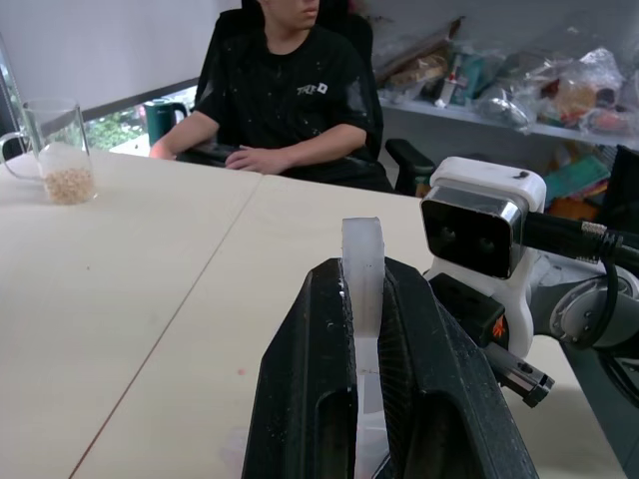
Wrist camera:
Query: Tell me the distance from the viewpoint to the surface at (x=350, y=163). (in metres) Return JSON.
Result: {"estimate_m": 1.037}
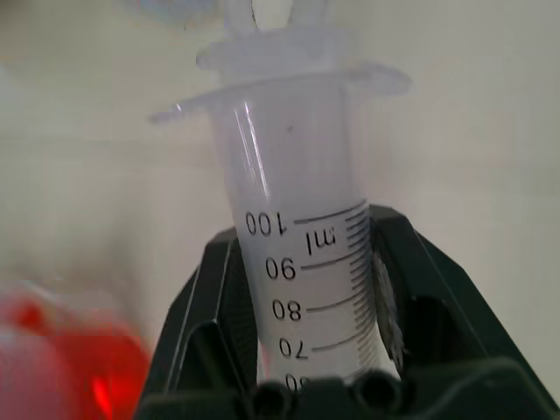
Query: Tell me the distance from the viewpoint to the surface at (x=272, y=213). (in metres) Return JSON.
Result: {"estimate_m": 0.072}
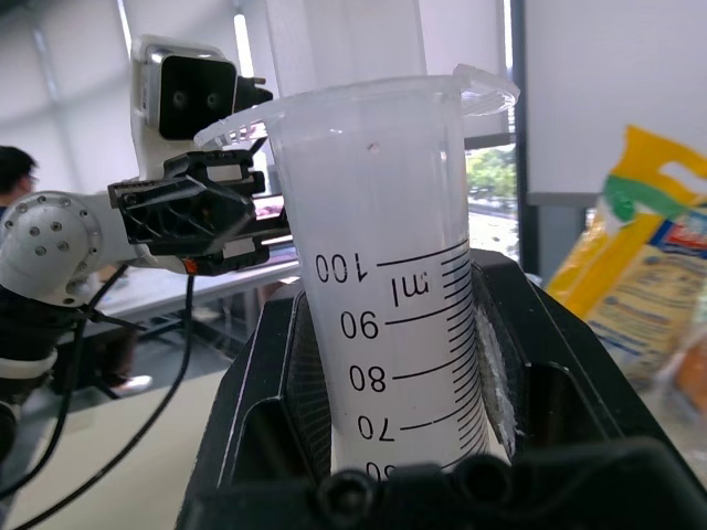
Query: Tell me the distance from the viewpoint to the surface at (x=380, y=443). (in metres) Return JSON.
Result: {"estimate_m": 0.079}
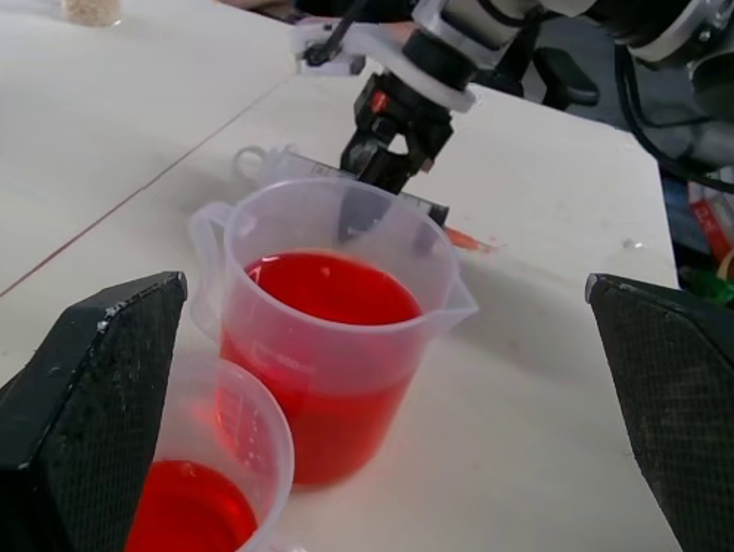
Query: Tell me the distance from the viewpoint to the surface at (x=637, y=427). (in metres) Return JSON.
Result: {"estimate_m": 0.088}
